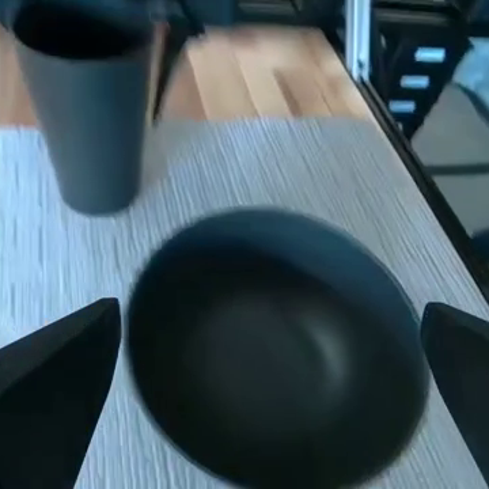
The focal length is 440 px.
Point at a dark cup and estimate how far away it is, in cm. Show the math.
Pixel: (82, 107)
Edges: (34, 107), (147, 107)
Span in the image = 147 − 34 = 113 px
True span ≈ 6.4 cm
Distance from the camera = focal length × true span / span in the image = 440 × 6.4 / 113 = 24.9 cm
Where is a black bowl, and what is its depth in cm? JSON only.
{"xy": [275, 347], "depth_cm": 27.4}
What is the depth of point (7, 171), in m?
0.335
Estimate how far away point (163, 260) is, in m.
0.234
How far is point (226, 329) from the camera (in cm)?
27.2
